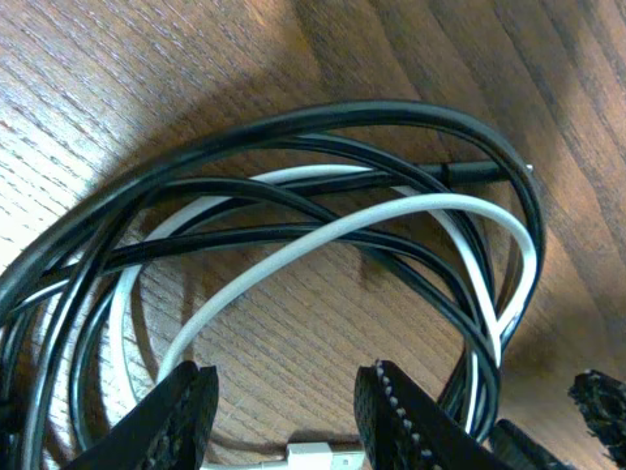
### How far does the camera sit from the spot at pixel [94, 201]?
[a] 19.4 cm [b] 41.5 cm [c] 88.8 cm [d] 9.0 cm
[d] 9.0 cm

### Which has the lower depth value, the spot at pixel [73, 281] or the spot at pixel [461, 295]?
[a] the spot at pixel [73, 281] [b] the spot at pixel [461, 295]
[a] the spot at pixel [73, 281]

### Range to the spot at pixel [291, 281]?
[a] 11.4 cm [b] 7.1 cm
[a] 11.4 cm

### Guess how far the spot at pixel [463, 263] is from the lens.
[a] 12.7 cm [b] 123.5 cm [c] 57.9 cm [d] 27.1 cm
[a] 12.7 cm

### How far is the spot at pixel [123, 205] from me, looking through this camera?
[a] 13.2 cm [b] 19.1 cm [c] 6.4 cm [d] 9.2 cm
[d] 9.2 cm

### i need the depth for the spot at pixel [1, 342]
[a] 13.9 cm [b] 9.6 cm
[b] 9.6 cm

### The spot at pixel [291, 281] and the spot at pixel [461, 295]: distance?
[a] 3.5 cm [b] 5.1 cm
[b] 5.1 cm

